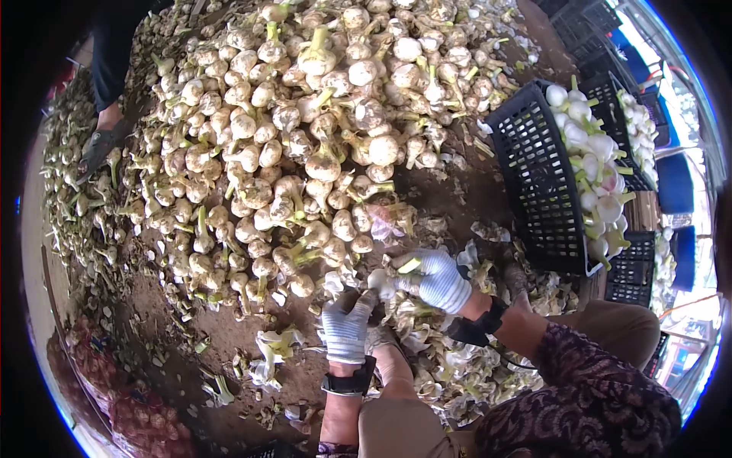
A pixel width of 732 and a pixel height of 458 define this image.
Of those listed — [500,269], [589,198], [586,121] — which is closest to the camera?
[586,121]

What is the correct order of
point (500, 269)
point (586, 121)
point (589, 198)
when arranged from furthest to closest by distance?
point (500, 269) > point (589, 198) > point (586, 121)

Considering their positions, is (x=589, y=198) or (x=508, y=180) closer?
(x=589, y=198)

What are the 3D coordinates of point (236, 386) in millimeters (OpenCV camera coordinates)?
(-363, 382, 442)

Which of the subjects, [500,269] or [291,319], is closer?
[291,319]

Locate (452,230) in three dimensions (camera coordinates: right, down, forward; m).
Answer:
(0.180, -0.021, 0.531)

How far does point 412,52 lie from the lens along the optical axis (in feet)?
1.188

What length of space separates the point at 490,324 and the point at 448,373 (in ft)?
0.740

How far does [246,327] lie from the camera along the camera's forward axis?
45.3 centimetres

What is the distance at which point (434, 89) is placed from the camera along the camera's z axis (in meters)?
0.405

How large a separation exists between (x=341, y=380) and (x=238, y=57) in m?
0.578

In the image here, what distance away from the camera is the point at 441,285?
0.306 meters

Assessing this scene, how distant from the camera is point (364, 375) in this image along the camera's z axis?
1.010ft

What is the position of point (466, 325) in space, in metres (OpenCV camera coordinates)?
(0.138, 0.132, 0.324)

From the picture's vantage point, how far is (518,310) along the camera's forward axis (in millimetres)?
284

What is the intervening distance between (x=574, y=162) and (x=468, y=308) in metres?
0.377

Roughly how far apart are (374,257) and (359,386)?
0.280 m

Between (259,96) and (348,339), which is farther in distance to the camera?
(259,96)

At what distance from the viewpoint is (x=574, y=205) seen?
0.343 m

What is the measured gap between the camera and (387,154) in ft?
1.346

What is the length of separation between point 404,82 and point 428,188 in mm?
245

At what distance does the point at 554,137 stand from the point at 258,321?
751 mm

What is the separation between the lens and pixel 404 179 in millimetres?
511
